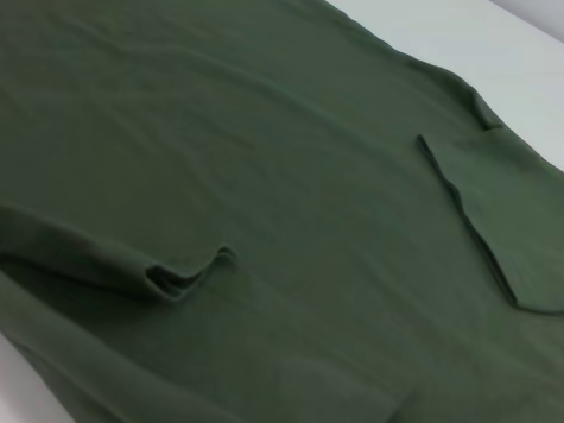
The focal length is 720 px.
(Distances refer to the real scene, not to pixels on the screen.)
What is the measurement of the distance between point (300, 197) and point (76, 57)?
183 millimetres

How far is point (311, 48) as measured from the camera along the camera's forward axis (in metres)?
0.63

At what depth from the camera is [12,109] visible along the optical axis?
39.9cm

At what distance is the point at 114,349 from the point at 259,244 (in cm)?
11.2

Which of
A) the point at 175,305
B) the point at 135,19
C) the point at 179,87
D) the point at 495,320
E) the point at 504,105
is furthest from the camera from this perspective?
the point at 504,105

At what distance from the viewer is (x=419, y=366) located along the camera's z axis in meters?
0.33

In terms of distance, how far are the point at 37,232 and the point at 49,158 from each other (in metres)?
0.09

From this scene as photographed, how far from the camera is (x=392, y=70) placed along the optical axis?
0.64 meters

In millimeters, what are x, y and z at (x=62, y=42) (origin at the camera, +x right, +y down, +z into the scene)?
(-148, -115, 487)

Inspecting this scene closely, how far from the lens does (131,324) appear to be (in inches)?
11.45

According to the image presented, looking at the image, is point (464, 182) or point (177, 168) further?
point (464, 182)

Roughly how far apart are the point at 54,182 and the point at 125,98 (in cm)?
11.2

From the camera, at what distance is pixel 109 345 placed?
0.912 feet

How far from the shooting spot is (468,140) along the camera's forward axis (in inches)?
21.89

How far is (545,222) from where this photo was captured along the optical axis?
0.48 m

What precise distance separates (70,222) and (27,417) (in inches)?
4.40

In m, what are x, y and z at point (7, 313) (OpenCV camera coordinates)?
(-0.102, 0.038, 0.267)

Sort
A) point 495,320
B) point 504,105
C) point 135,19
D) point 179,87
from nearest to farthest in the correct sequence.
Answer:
1. point 495,320
2. point 179,87
3. point 135,19
4. point 504,105

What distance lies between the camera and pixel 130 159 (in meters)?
0.40

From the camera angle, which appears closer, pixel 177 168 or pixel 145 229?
pixel 145 229

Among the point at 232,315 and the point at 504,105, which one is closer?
the point at 232,315

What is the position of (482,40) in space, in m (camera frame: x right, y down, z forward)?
(0.224, -0.191, 0.829)

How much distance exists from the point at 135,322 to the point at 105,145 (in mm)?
139
